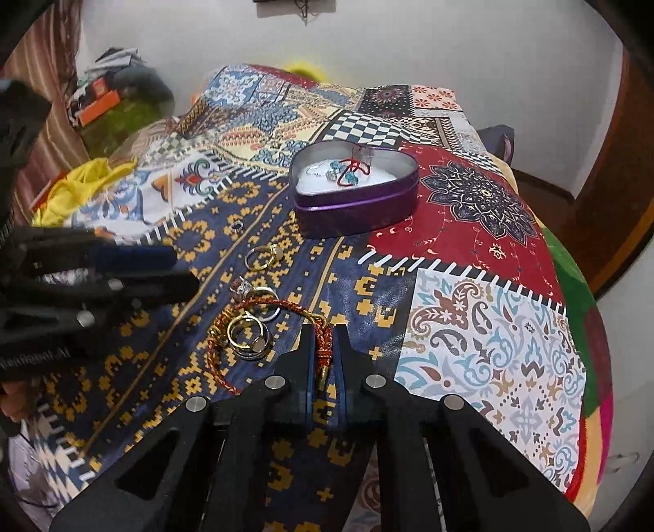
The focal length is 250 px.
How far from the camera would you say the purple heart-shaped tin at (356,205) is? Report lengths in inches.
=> 6.0
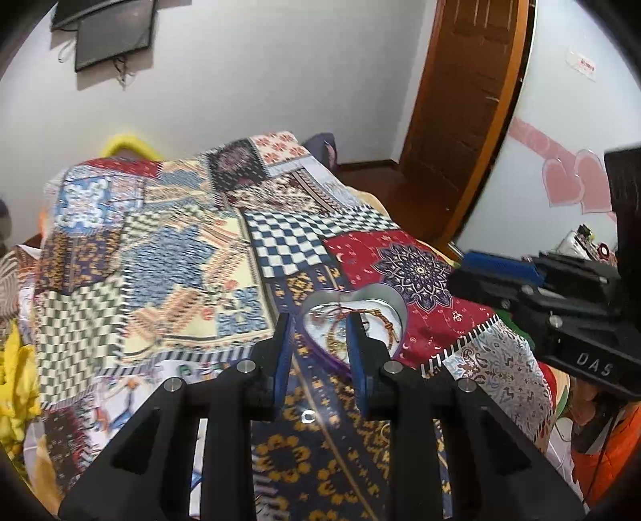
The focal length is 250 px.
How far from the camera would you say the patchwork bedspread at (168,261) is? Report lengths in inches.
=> 10.0
